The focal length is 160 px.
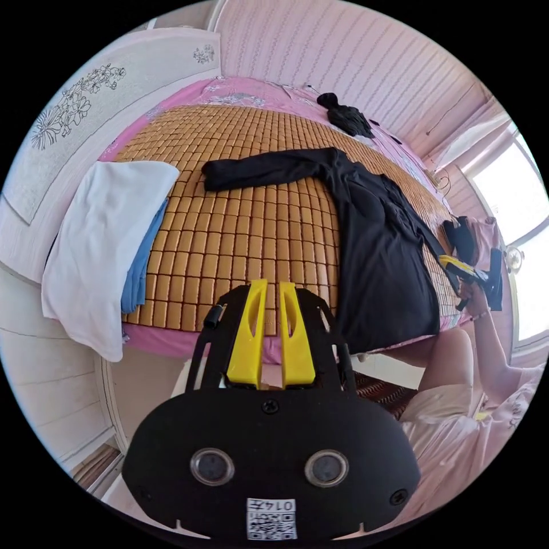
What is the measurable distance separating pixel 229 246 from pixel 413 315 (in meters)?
0.453

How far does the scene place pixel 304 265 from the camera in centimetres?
27.1

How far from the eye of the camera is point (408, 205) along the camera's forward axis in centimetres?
45.5

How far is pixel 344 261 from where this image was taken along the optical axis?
0.939 ft

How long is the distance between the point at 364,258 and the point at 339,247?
0.061m

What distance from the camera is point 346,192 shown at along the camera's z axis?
0.340m

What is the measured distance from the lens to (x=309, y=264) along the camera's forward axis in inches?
10.72

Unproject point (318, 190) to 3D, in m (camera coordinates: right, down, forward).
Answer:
(0.099, -0.209, 0.334)

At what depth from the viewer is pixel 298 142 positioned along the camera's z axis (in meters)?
0.396

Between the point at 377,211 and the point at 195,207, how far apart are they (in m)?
0.423

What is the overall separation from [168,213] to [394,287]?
0.496m

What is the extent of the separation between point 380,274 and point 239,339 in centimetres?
33.8

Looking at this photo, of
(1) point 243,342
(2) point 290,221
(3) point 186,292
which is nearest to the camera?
(1) point 243,342

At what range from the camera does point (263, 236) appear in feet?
0.881

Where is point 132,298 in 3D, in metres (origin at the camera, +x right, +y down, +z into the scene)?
(-0.211, 0.026, 0.180)

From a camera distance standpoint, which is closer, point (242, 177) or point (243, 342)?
point (243, 342)

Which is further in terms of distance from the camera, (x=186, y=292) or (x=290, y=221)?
(x=290, y=221)

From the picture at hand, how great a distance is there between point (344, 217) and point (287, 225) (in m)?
0.139

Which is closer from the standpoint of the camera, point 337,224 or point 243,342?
point 243,342

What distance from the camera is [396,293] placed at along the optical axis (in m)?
0.309

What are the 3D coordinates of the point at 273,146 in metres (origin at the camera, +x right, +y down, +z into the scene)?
(-0.007, -0.378, 0.360)

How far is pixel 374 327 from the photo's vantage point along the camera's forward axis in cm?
27.3

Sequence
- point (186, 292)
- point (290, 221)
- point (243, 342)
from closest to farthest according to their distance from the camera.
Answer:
point (243, 342), point (186, 292), point (290, 221)
